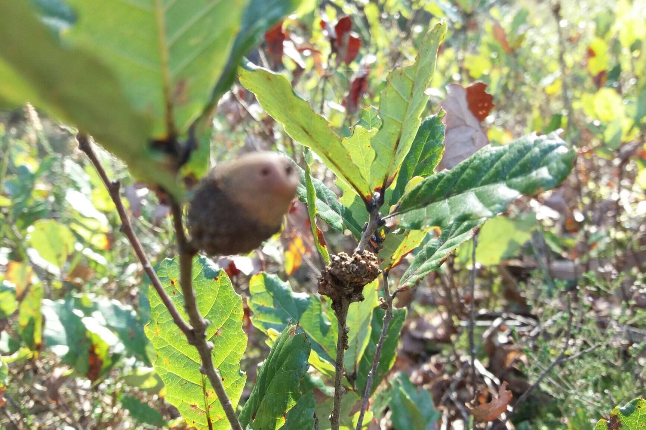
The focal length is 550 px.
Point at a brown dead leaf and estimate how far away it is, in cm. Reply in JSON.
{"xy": [461, 126], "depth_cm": 21.9}
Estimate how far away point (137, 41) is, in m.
0.08
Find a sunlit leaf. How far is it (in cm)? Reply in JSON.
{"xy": [485, 183], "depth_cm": 12.5}
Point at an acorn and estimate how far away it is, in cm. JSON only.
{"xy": [241, 203], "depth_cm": 9.4}
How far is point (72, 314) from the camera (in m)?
0.27
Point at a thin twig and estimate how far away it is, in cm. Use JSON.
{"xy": [132, 236], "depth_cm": 12.5}
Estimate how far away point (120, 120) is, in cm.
7.8
